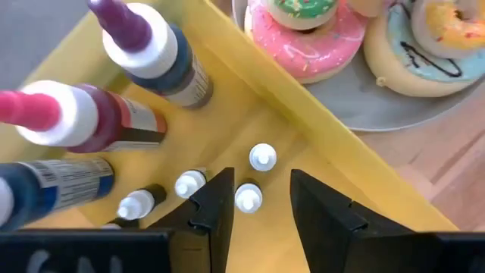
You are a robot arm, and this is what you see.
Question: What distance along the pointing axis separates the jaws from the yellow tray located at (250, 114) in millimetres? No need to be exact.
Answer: approx. 90 mm

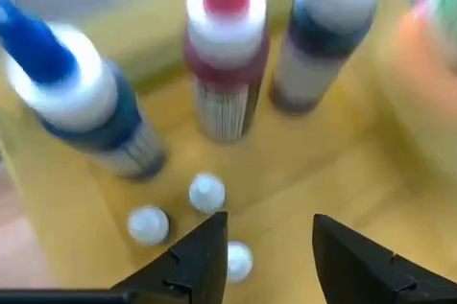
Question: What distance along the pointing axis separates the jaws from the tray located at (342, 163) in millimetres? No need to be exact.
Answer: approx. 89 mm

